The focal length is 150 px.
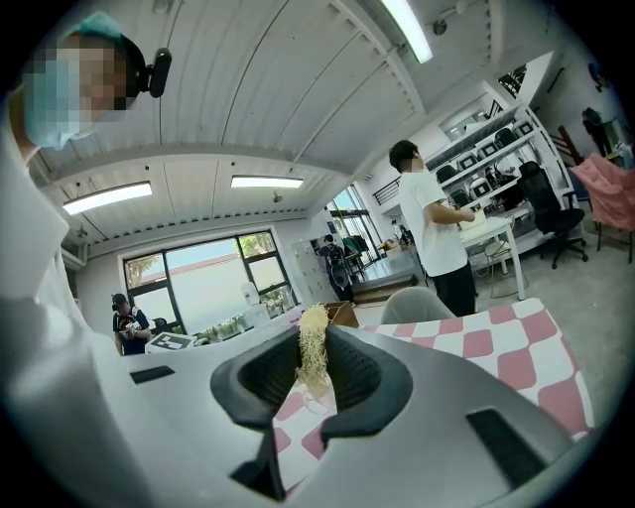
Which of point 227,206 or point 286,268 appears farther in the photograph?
point 286,268

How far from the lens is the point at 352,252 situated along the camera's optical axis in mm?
4666

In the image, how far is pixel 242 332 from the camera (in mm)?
2806

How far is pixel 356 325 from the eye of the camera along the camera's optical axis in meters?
0.55

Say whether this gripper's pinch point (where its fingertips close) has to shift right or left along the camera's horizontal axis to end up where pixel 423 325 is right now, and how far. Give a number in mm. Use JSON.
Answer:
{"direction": "right", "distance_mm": 322}

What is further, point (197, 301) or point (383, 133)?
point (197, 301)

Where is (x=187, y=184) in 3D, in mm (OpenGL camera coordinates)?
(-1913, 1009, -1721)

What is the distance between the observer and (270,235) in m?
4.09

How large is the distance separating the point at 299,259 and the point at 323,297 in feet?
3.60

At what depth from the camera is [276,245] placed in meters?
4.07

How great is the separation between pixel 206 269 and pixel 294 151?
9.781ft

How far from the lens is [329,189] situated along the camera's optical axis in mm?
3614

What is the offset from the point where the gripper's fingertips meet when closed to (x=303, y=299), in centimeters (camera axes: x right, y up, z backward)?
(-30.4, -115.1, -358.7)

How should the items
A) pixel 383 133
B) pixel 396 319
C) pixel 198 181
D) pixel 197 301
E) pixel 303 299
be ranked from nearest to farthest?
pixel 396 319, pixel 198 181, pixel 383 133, pixel 197 301, pixel 303 299

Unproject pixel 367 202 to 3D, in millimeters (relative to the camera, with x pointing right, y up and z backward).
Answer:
(2288, 2139, -6212)

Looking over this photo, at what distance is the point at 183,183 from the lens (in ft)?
5.44

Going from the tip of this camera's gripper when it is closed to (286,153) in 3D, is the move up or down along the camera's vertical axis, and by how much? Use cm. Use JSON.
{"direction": "up", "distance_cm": 159.7}

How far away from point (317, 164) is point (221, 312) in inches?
139.14

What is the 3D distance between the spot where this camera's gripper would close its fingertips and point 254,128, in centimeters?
221.3

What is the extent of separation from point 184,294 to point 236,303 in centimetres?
114.8

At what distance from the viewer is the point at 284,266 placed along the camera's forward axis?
3.99m

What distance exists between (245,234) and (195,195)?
5.634ft

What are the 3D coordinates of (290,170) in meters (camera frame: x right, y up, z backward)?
(-0.464, 1.505, -2.554)

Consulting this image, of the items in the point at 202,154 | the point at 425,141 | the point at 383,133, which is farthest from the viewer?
the point at 425,141

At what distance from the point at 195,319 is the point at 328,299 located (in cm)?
301.9

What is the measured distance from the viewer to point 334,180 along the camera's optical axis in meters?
3.39

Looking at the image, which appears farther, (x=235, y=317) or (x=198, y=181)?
(x=235, y=317)
